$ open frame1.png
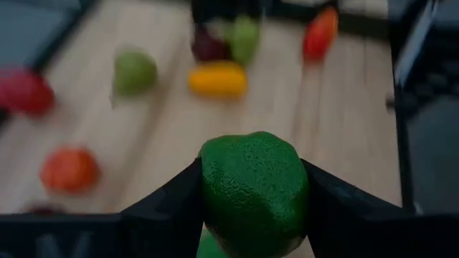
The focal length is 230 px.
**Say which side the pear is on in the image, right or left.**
left

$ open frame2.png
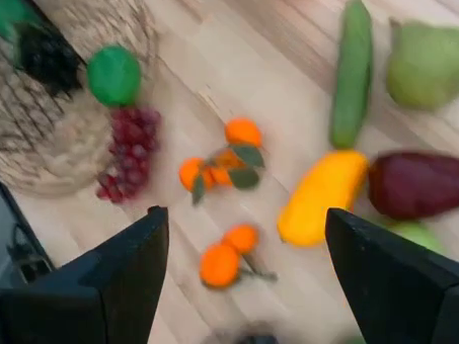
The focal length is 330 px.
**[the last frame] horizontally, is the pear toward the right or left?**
right

